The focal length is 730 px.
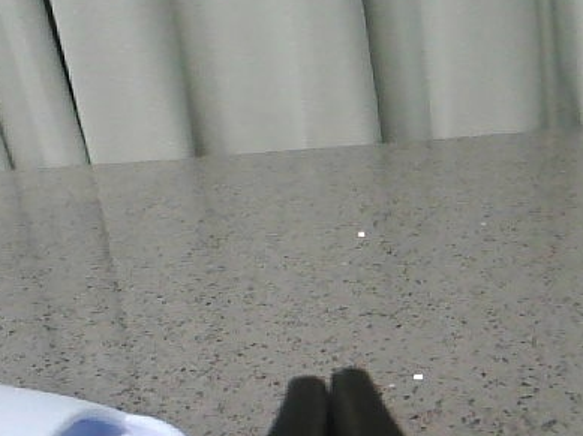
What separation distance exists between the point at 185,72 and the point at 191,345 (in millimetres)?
363

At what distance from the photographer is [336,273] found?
0.392 m

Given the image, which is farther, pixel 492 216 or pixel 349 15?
pixel 349 15

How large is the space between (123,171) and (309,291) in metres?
0.313

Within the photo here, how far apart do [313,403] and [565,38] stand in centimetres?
56.6

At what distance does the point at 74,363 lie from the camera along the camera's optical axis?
34.0 centimetres

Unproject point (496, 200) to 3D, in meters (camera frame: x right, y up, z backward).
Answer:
(0.132, 0.012, -0.465)

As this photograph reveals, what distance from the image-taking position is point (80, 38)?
0.631m

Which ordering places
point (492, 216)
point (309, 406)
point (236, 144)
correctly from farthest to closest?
point (236, 144), point (492, 216), point (309, 406)

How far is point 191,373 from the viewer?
318mm

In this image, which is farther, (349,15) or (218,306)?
(349,15)

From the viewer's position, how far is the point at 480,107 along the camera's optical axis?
60.7 cm

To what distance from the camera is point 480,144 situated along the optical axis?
58.7cm

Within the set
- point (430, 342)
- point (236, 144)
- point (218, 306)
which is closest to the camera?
point (430, 342)

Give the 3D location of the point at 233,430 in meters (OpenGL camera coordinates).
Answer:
(-0.022, -0.080, -0.277)

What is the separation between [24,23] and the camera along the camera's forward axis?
0.636 meters

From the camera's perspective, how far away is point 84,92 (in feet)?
2.130

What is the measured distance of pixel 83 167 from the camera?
26.23 inches

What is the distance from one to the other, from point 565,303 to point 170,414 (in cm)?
18.2

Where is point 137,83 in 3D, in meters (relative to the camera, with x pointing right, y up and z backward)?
(-0.132, 0.116, -0.642)

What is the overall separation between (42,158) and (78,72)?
0.309ft

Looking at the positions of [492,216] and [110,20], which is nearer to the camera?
[492,216]

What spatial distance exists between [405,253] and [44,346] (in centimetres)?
19.2
